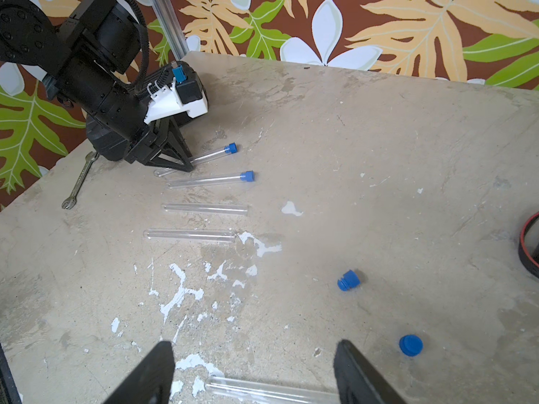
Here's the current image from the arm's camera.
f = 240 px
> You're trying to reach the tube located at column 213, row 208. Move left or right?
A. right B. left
B
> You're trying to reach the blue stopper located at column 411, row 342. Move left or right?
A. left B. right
B
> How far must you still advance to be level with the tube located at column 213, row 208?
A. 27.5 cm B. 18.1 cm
A
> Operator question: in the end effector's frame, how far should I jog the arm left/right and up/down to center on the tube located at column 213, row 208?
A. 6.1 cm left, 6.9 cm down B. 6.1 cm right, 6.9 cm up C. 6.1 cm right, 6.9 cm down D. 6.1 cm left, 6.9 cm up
A
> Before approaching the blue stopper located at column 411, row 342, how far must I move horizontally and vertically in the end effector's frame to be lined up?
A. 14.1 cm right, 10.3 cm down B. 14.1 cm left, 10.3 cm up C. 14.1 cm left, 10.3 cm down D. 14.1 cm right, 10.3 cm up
A
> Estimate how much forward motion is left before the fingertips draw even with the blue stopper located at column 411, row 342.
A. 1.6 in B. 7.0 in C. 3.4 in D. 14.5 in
C
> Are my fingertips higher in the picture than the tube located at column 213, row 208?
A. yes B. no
B
